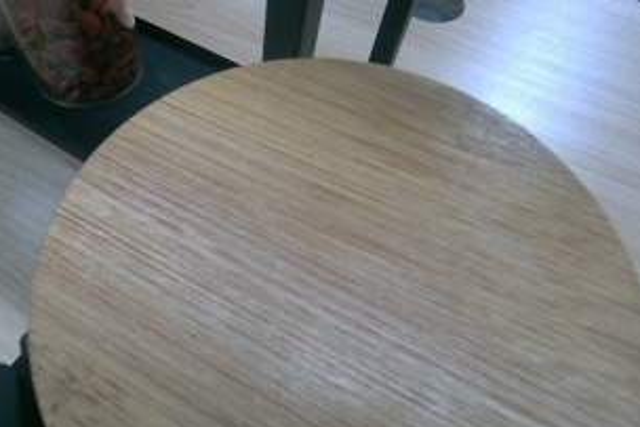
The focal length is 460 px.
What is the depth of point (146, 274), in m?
0.07
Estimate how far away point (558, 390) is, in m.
0.06
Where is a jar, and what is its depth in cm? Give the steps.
Location: (74, 34)
Edge pixels: (22, 52), (137, 52)
Apparent size = 137 - 22 = 115 px
True size ≈ 5.9 cm
Depth = focal length · true size / apparent size = 460 · 5.9 / 115 = 23.6 cm
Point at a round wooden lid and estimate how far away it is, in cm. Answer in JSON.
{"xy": [342, 322], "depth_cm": 6.2}
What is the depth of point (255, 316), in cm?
6.3
